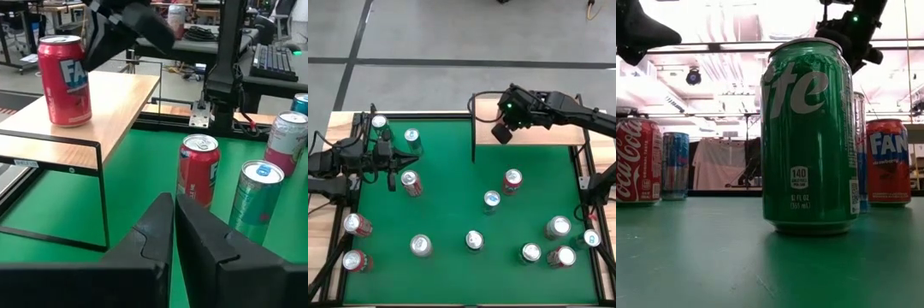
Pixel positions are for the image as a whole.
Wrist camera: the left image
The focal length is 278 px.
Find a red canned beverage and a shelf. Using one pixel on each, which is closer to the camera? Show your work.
Red canned beverage: at (64, 79), depth ~ 37.1 cm
Shelf: at (116, 103), depth ~ 50.4 cm
Comparison: 37.1 < 50.4
Answer: red canned beverage
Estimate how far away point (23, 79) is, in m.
3.872
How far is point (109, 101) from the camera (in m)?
0.508
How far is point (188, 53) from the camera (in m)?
1.044
